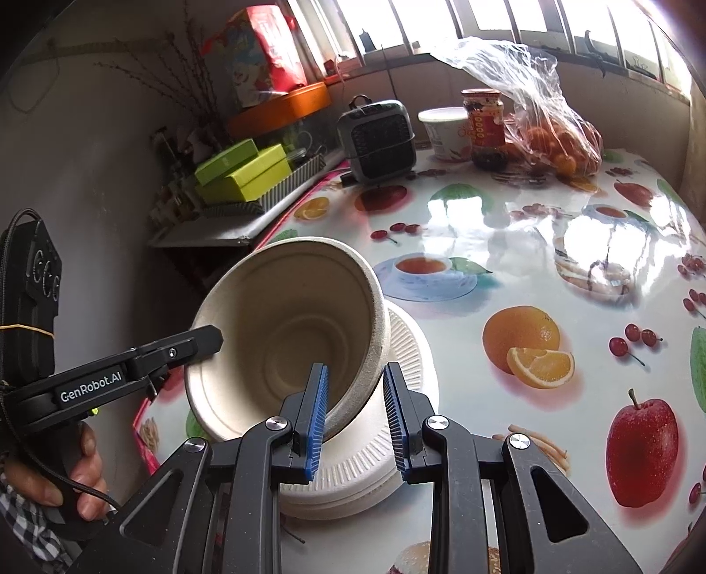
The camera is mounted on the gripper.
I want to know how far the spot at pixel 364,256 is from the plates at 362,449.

Roughly 21.3 cm.

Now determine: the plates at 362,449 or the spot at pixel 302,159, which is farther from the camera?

The spot at pixel 302,159.

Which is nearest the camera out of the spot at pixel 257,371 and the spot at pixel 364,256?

The spot at pixel 257,371.

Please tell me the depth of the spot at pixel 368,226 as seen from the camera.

Roughly 35.0 cm.

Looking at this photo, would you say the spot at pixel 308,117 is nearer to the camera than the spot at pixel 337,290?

No.

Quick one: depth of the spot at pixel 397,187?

Roughly 41.1 cm.

